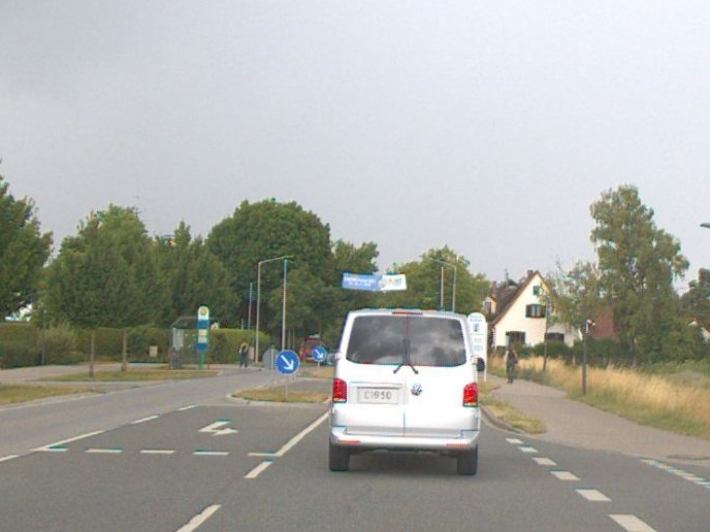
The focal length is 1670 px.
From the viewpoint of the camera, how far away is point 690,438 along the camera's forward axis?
104 feet

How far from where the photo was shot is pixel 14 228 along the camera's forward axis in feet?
165

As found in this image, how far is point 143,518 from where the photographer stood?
1455 centimetres

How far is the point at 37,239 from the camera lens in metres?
49.9

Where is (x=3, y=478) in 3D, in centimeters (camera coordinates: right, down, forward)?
(-386, 224, 1847)

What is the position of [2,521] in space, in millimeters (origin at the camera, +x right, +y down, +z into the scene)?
(-2989, 2070, 14236)

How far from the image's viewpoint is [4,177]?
50.7 meters

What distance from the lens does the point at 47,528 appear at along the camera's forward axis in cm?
1379

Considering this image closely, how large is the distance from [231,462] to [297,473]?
5.94ft

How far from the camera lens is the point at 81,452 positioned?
23.0 m

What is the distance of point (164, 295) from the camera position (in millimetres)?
76707

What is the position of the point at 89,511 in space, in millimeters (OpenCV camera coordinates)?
(-2406, 2125, 15169)

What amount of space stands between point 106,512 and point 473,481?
5.70 m

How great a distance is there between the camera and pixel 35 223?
164 feet

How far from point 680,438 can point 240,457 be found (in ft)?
39.7
